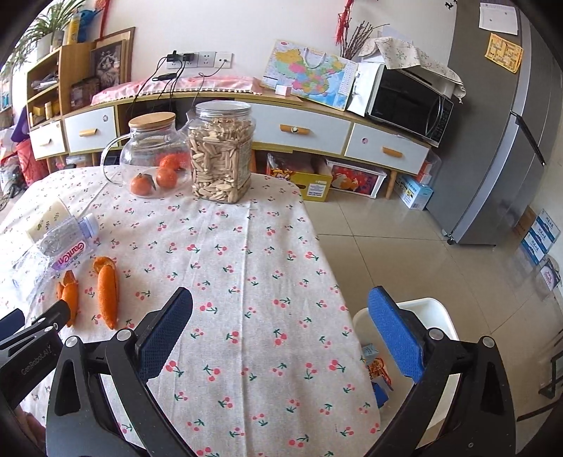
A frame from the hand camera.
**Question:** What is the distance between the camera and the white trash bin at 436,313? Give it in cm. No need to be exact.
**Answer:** 32 cm

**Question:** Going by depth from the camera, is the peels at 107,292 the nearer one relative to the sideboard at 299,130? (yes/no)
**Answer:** Yes

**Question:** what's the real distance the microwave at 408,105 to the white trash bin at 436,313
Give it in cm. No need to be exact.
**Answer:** 85 cm

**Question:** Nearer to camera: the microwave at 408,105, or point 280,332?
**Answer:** Point 280,332

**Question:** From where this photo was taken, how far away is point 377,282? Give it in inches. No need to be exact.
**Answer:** 27 in

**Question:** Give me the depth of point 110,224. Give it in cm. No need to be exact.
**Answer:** 26 cm

